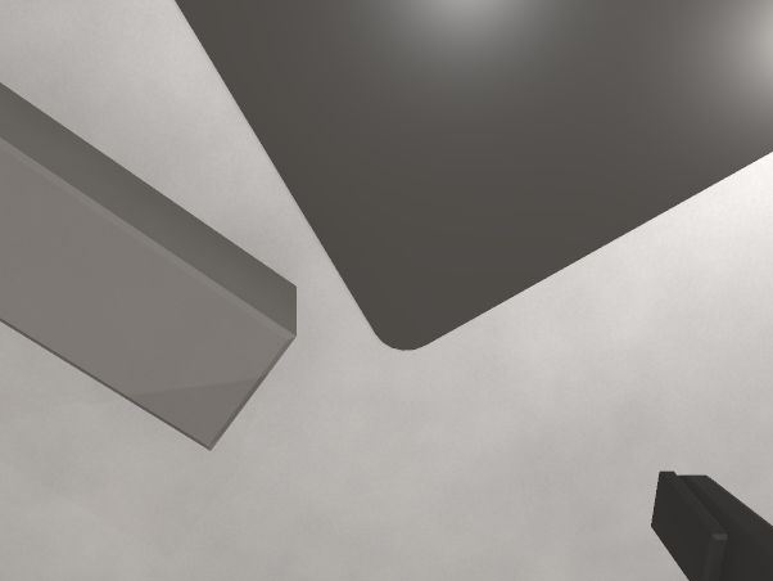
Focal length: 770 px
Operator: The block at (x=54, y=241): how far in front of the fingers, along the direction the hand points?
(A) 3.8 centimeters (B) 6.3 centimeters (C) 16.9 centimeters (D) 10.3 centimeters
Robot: B
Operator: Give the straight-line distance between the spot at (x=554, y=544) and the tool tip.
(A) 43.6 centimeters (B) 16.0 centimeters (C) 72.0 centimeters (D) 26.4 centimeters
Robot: B
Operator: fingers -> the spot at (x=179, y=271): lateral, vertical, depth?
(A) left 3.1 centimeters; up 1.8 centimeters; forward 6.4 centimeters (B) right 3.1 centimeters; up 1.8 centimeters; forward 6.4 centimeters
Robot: A
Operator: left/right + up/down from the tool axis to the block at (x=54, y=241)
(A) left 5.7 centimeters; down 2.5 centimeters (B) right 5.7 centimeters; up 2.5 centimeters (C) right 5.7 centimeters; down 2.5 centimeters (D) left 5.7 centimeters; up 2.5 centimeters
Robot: D
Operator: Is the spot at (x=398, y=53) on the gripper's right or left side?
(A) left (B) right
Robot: B
